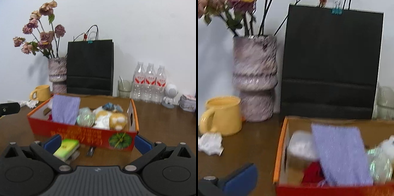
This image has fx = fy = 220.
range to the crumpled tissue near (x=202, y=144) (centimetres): 46.0
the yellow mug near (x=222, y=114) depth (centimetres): 52.7
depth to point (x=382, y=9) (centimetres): 62.2
